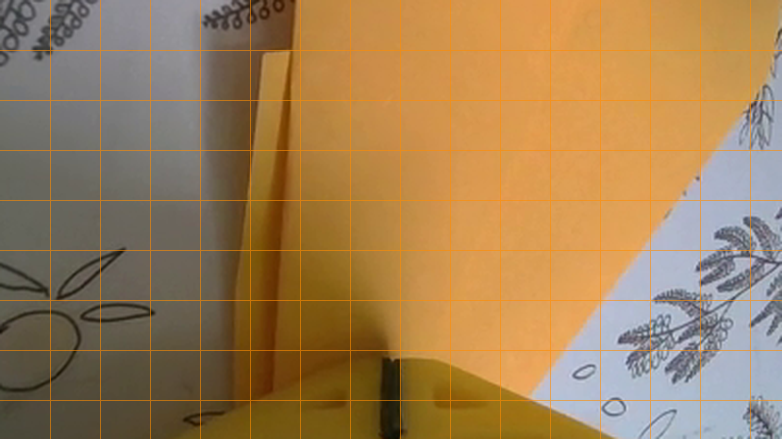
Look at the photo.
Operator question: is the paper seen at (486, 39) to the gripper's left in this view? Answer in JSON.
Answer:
{"value": false}
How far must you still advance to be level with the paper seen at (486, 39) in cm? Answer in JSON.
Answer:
{"value_cm": 1.8}
